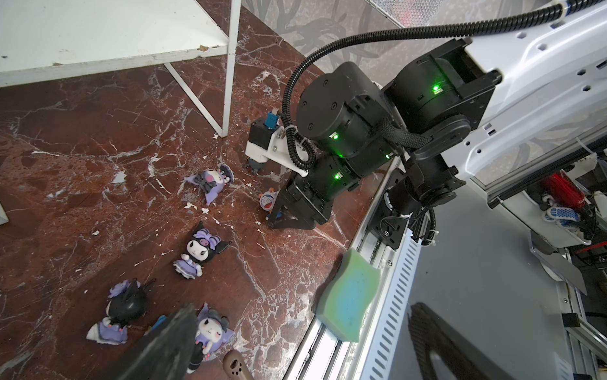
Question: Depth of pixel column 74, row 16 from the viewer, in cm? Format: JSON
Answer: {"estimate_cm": 21.5}

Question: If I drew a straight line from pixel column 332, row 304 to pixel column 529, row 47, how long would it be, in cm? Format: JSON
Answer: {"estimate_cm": 31.8}

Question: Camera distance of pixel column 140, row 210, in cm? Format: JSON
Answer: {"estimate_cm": 30.3}

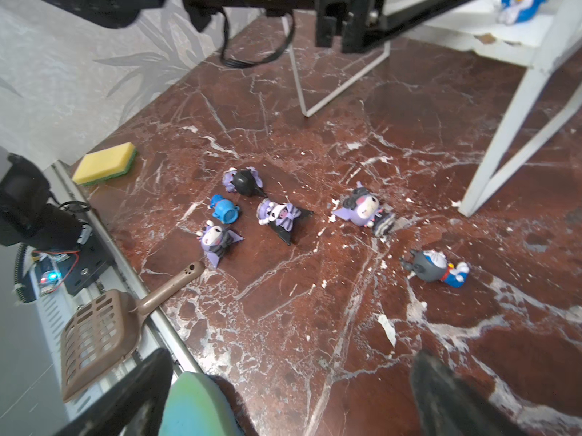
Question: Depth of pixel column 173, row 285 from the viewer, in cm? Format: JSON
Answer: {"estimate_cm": 31.4}

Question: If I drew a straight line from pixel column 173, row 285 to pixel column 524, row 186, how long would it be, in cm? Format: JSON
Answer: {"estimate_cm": 42.8}

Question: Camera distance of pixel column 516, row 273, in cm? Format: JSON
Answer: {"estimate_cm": 23.6}

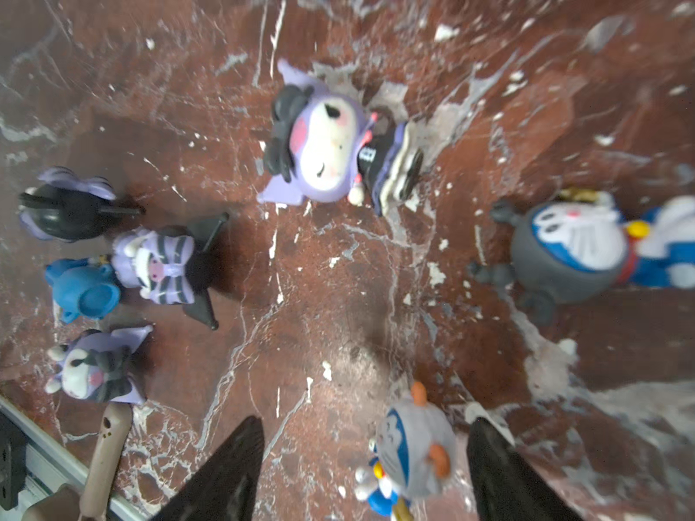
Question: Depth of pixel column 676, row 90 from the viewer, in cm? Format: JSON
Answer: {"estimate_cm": 8.4}

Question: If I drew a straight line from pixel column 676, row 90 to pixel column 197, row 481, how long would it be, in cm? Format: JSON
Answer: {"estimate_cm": 16.6}

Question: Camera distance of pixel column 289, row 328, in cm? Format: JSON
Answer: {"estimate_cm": 14.9}

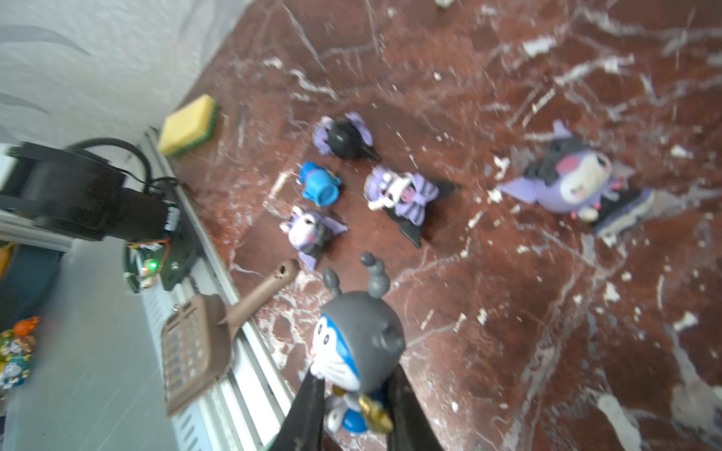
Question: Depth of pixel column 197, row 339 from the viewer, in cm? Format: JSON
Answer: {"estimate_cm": 24.9}

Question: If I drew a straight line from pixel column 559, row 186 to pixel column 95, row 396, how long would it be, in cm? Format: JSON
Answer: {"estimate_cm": 55.5}

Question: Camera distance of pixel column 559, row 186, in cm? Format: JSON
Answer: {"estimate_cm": 14.3}

